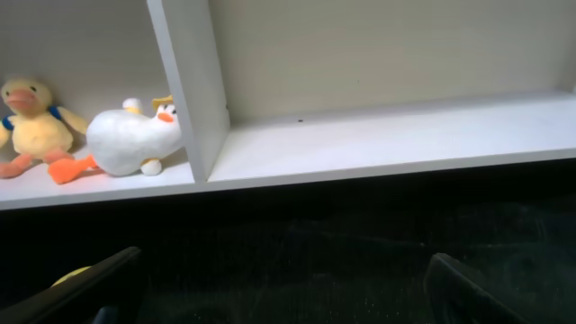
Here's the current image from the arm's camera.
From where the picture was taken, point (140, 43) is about 408 millimetres away.
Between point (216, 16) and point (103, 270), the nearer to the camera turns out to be point (103, 270).
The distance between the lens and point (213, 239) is 361 millimetres.
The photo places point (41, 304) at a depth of 64 millimetres.
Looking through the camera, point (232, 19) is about 405 millimetres away.
